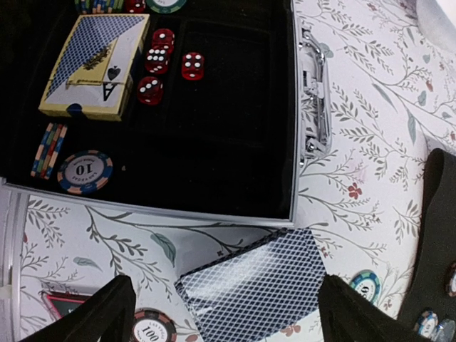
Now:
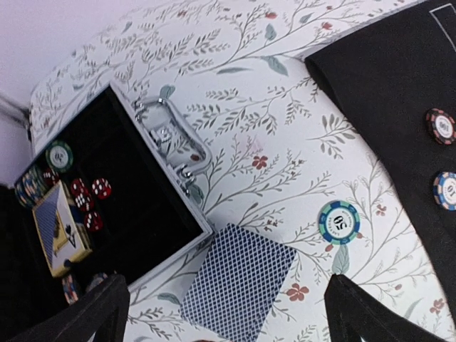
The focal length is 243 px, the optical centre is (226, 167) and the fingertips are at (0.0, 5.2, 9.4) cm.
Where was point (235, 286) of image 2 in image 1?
[263, 292]
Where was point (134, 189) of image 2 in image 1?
[230, 102]
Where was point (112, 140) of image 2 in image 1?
[246, 36]
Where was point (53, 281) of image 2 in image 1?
[34, 113]
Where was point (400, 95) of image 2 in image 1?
out of view
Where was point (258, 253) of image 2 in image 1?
[309, 275]
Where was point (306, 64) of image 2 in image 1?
[432, 152]
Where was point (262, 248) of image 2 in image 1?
[314, 273]
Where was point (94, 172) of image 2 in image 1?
[196, 44]
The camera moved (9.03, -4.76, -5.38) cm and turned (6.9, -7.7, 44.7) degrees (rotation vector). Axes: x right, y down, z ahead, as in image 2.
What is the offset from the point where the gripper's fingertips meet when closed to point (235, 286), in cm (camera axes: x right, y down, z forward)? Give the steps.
In image 1: (263, 292)
Lens distortion: noticeable, but triangulation still works here
Corrected for the turn = (263, 292) rotated by (-6.9, 7.7, -44.7) degrees = (397, 252)
Shift in x = 397 - 235 = 162 px
Pixels from centre = 397 - 226 = 171 px
Depth = (focal length · move right - pixels from centre · move ahead) / shift = (243 · 9.03 - 171 · (-5.38)) / 162 = (2194.29 - (-919.98)) / 162 = 3114.27 / 162 = 19.2 cm
Right of the camera ≈ 0.8 cm
Down from the camera ≈ 10.2 cm
From the fingertips = (right, down, depth) - fingertips = (0.8, 10.2, 19.2) - (0.0, 5.2, 9.4) = (0.8, 5.0, 9.8) cm
Between the fingers? no
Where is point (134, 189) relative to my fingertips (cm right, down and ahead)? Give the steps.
In image 1: (230, 102)
Lens distortion: small
Corrected for the turn = (230, 102) rotated by (-6.9, 7.7, -44.7) degrees = (224, 133)
Shift in x = 224 - 134 = 90 px
Pixels from centre = 224 - 226 = -2 px
Depth = (focal length · move right - pixels from centre · move ahead) / shift = (243 · 9.03 - (-2) · (-5.38)) / 90 = (2194.29 - 10.76) / 90 = 2183.53 / 90 = 24.3 cm
Right of the camera ≈ -9.6 cm
Down from the camera ≈ 2.2 cm
From the fingertips = (right, down, depth) - fingertips = (-9.6, 2.2, 24.3) - (0.0, 5.2, 9.4) = (-9.6, -3.0, 14.9) cm
Between the fingers? no
